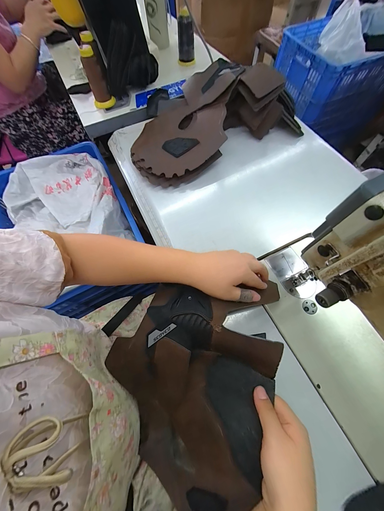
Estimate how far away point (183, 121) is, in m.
0.455
